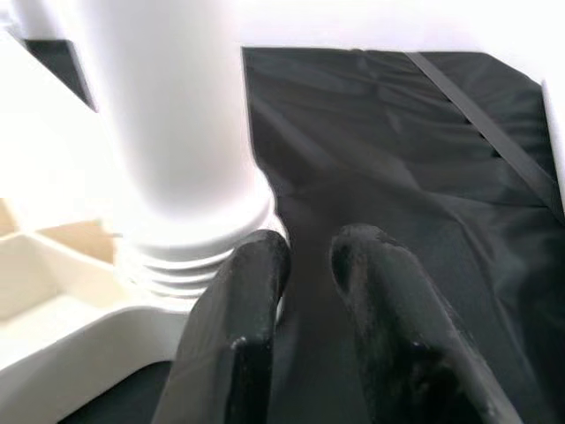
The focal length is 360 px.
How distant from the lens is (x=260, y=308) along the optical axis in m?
0.06

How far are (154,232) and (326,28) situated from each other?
46.3cm

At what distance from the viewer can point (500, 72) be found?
41.9cm

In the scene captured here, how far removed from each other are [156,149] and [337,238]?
0.06m

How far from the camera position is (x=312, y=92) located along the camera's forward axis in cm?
36.7

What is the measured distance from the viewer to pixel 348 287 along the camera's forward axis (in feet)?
0.28

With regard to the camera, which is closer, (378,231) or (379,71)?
(378,231)

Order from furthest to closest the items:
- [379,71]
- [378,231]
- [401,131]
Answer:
1. [379,71]
2. [401,131]
3. [378,231]

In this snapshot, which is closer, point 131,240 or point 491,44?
point 131,240

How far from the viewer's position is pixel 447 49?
49.5 centimetres

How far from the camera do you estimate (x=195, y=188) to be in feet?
0.36

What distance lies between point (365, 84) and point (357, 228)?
0.33 meters

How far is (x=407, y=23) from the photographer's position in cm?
48.2

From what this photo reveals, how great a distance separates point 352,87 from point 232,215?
0.30 m

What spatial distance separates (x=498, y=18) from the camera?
0.47 meters

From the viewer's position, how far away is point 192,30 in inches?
3.48

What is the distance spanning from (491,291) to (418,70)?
1.054ft

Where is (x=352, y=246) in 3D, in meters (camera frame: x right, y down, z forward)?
(0.017, 0.010, 0.084)

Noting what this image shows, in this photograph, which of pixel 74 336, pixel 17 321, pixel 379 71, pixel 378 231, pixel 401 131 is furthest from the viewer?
pixel 379 71

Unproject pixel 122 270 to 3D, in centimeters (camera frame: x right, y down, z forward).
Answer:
(-5.8, 2.4, 13.2)

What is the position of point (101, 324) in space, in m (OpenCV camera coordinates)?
(-0.058, 0.039, 0.116)

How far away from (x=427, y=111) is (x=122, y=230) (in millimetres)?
303

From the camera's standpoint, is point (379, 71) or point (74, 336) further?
point (379, 71)
